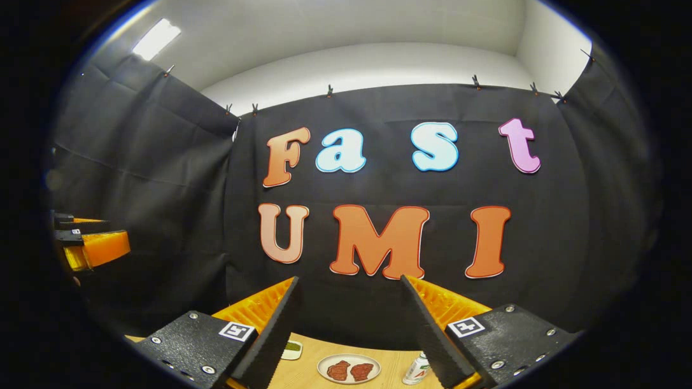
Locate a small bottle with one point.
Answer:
[416, 370]

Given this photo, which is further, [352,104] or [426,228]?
[352,104]

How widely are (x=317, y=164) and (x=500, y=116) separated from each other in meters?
0.90

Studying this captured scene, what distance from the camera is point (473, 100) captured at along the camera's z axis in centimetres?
70.5

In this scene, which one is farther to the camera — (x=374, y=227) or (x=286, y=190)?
(x=286, y=190)

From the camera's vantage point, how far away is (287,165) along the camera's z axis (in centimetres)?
101.2

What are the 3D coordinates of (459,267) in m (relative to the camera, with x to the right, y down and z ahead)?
(0.401, 0.295, 0.593)

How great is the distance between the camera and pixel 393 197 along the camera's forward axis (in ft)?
2.49

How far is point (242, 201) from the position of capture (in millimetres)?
1159

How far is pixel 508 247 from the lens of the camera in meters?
0.53

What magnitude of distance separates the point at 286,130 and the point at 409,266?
998 mm

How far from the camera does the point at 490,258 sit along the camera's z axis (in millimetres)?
546

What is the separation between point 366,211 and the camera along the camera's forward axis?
30.99 inches

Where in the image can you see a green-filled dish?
(292,350)

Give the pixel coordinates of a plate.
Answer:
(348, 368)

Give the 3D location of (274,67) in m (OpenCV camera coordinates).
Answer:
(-0.781, -1.544, 1.671)

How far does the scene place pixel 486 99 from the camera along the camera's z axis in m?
0.68

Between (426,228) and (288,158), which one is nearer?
(426,228)

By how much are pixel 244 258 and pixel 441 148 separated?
1252 millimetres

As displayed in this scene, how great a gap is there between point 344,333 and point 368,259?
0.44 m
